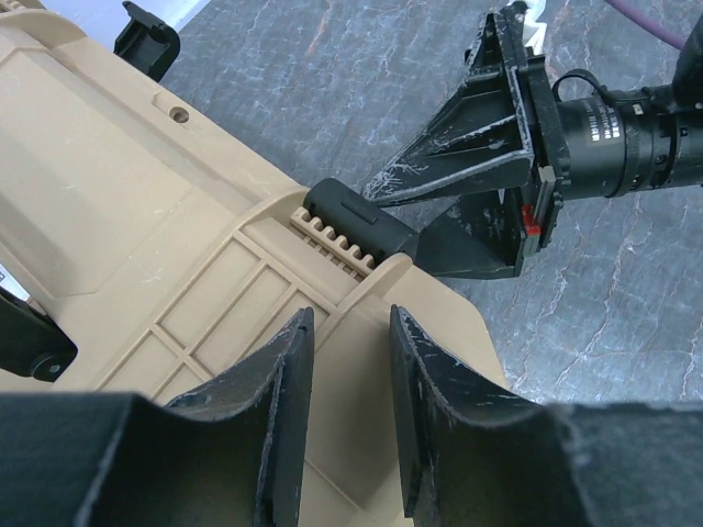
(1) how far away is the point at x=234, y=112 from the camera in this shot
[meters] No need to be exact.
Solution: About 0.47 m.
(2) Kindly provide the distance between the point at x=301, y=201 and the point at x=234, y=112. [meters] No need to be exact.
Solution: About 0.33 m.
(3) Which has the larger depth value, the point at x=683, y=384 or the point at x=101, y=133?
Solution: The point at x=683, y=384.
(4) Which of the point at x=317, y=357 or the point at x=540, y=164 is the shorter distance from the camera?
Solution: The point at x=317, y=357.
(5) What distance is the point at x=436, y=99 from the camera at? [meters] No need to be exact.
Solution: About 0.44 m.
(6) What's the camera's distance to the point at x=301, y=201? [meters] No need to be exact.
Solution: About 0.19 m.
